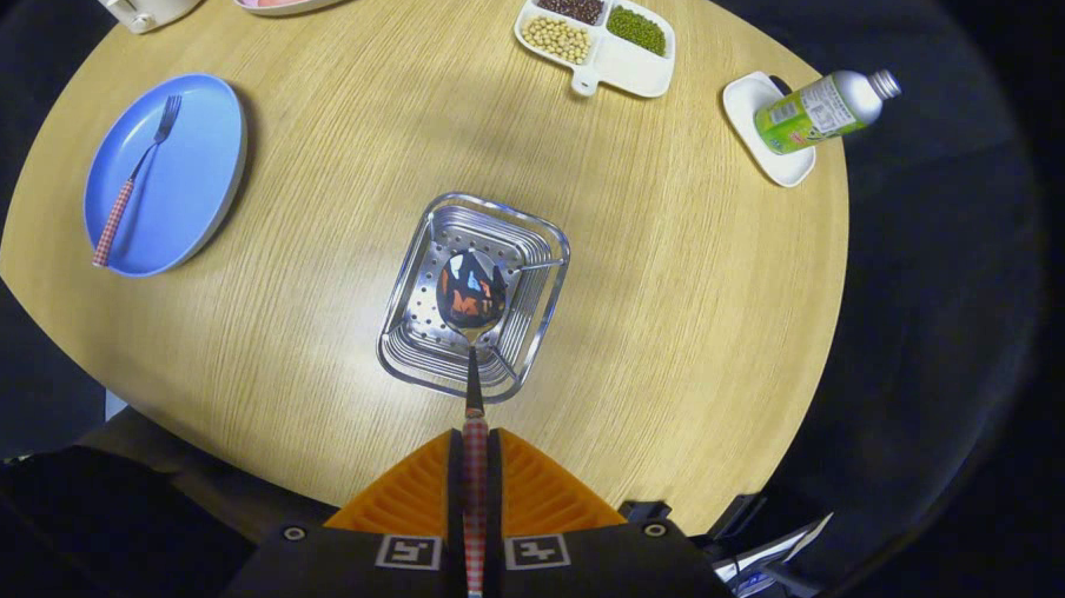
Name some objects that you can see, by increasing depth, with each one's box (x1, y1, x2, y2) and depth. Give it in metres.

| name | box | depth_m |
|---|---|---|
| blue plate | [84, 74, 246, 277] | 0.256 |
| white divided plate | [722, 71, 816, 187] | 0.297 |

